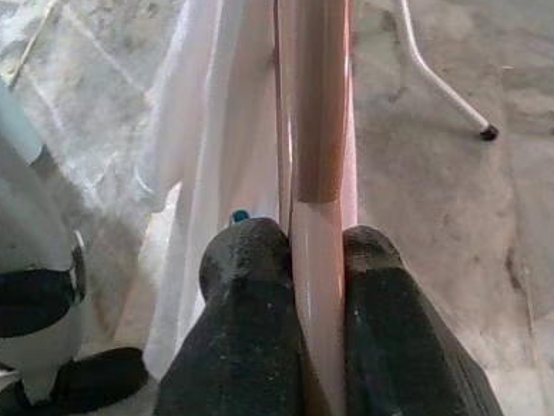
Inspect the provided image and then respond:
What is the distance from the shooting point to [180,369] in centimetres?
6.2

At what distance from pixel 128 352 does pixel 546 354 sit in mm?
620

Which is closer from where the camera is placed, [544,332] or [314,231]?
[314,231]

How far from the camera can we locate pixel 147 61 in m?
1.111

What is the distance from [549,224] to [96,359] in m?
0.777

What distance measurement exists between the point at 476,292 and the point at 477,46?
1.988 ft

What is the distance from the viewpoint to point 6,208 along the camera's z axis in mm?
375

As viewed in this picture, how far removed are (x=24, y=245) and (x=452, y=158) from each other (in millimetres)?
828

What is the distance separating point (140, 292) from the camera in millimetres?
845

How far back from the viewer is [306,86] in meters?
0.071

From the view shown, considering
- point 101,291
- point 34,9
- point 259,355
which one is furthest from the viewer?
point 34,9

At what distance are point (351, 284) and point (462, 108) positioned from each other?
1063 millimetres

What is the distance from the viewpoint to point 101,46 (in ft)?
3.685

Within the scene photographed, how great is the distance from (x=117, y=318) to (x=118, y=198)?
0.681 feet

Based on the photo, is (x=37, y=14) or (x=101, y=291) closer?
(x=101, y=291)

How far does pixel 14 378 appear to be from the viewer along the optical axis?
75.2cm

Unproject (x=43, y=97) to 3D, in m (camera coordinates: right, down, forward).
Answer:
(-0.408, -0.192, 1.036)

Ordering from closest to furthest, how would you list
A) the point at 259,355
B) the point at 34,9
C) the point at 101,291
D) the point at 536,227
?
the point at 259,355 < the point at 101,291 < the point at 536,227 < the point at 34,9

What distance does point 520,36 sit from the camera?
4.228ft

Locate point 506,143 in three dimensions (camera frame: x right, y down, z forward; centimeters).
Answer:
(44.1, -12.3, 109.7)

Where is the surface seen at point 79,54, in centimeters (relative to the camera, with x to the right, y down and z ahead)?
(-36.8, -28.4, 110.5)

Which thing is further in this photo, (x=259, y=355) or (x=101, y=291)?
(x=101, y=291)

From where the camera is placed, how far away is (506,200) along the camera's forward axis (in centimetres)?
101.9
